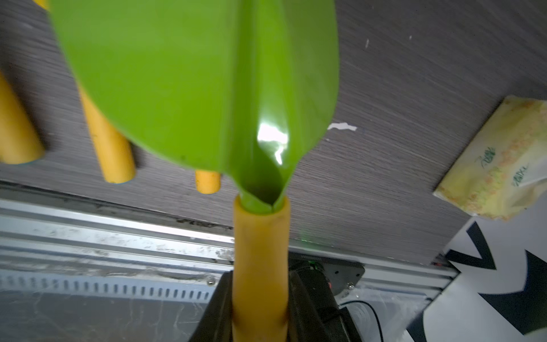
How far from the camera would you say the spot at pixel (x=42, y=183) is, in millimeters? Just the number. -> 189
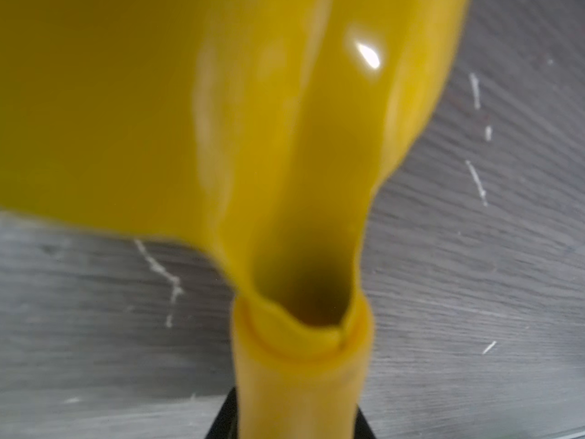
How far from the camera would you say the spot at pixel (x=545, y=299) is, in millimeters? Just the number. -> 132
